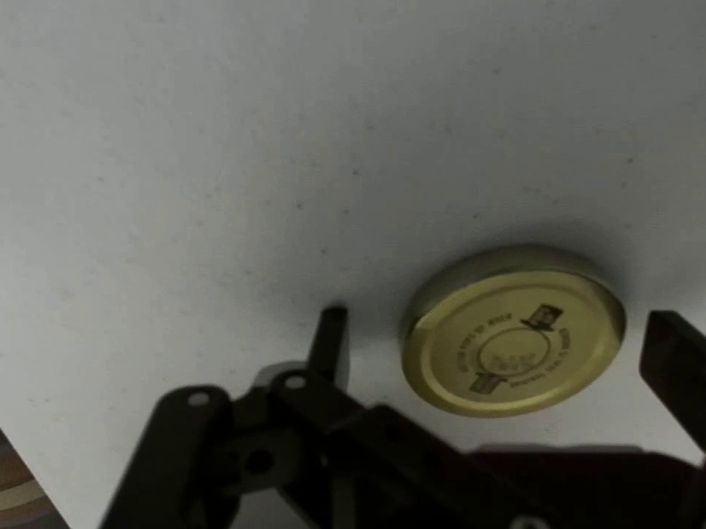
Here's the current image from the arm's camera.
**Say the depth of the point at (631, 269).
A. 14.6 cm
B. 8.6 cm**
A. 14.6 cm

**Give an estimate of the distance between the point at (590, 34) and the point at (700, 370).
A. 8.3 cm
B. 5.1 cm
C. 13.5 cm**
A. 8.3 cm

**Out of the point at (159, 265) and the point at (132, 500), which is closer in?
A. the point at (132, 500)
B. the point at (159, 265)**
A. the point at (132, 500)

**Determine the distance from the point at (449, 158) to the point at (631, 269).
A. 6.6 cm
B. 11.0 cm**
A. 6.6 cm

**From the camera, how far is the point at (590, 34)?
A. 10.6 cm
B. 18.6 cm**
A. 10.6 cm

**What is the distance between the camera and the point at (537, 276)?
A. 7.7 cm
B. 24.1 cm
C. 13.7 cm**
C. 13.7 cm

**Now find how far the point at (132, 500) is from the point at (159, 265).
A. 6.9 cm
B. 38.3 cm
C. 12.2 cm
D. 21.7 cm**
A. 6.9 cm

**Let me know the depth of the point at (700, 370).
A. 6.7 cm
B. 12.4 cm**
B. 12.4 cm

